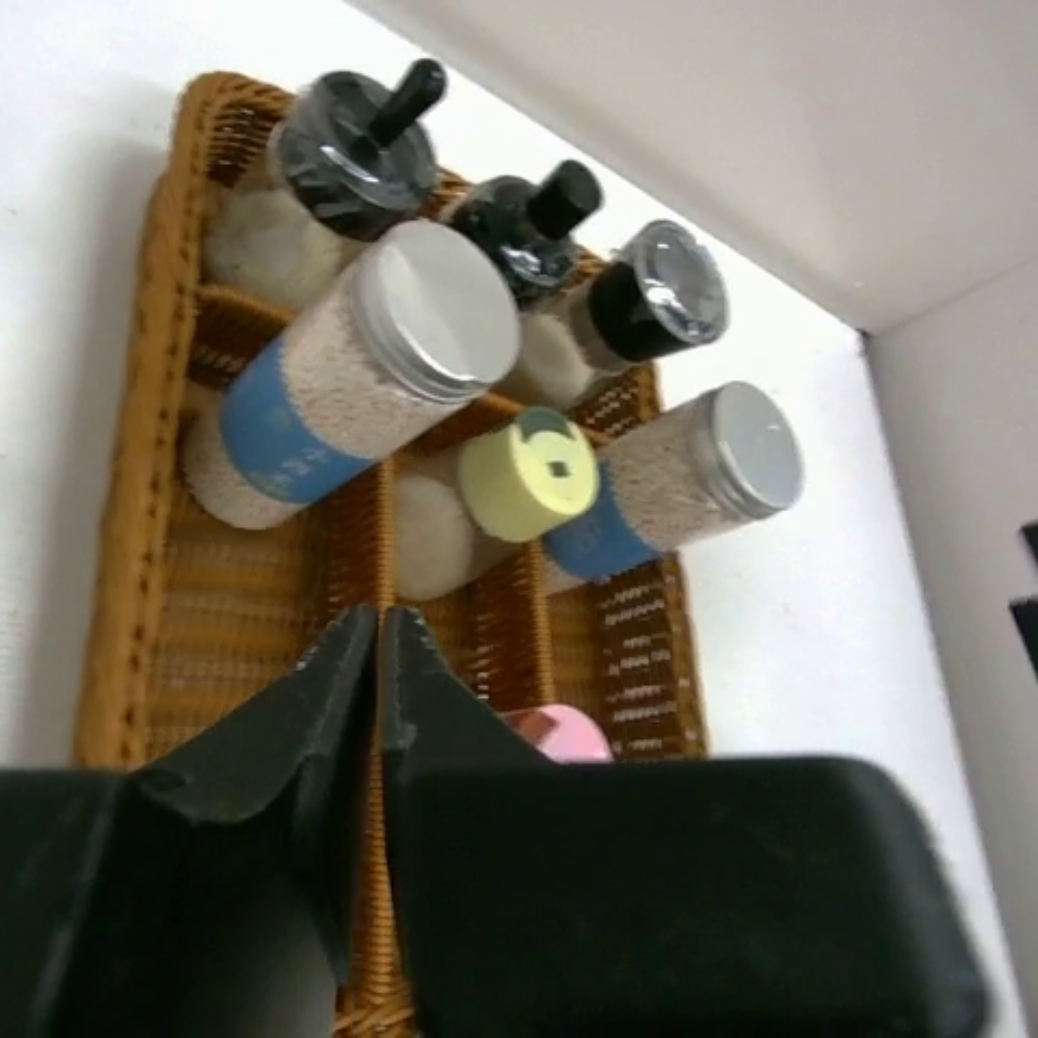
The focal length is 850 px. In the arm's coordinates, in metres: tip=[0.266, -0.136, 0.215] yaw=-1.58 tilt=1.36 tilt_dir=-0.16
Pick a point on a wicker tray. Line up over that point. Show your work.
Wicker tray: at (208, 606)
Spot straight below the gripper: (119, 746)
Offset right in the image ≈ 0.043 m
Offset up in the image ≈ 0.068 m
Image right, in the arm's axes = (cos(yaw), sin(yaw)) = (cos(-1.58), sin(-1.58)) = (-0.009, -1.000)
Image up, in the arm's axes = (-sin(yaw), cos(yaw)) = (1.000, -0.009)
Move = offset right · image right + offset up · image up = 0.043 · (-0.009, -1.000) + 0.068 · (1.000, -0.009) = (0.068, -0.044) m
Target = tip + move = (0.266, -0.136) + (0.068, -0.044) = (0.334, -0.180) m
Length of the move = √(0.068² + (-0.044)²) = 0.081 m
Lined up already (within 0.02 m)? 0.081 ≥ 0.02, so no
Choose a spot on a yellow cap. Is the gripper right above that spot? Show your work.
Yellow cap: at (530, 474)
Spot straight below the gripper: (119, 746)
Offset right in the image ≈ 0.125 m
Offset up in the image ≈ 0.107 m
Image right, in the arm's axes = (cos(yaw), sin(yaw)) = (cos(-1.58), sin(-1.58)) = (-0.009, -1.000)
Image up, in the arm's axes = (-sin(yaw), cos(yaw)) = (1.000, -0.009)
Move = offset right · image right + offset up · image up = 0.125 · (-0.009, -1.000) + 0.107 · (1.000, -0.009) = (0.106, -0.126) m
Target = tip + move = (0.266, -0.136) + (0.106, -0.126) = (0.372, -0.262) m
Length of the move = √(0.106² + (-0.126)²) = 0.165 m
Lined up (within 0.02 m)? 0.165 ≥ 0.02, so no
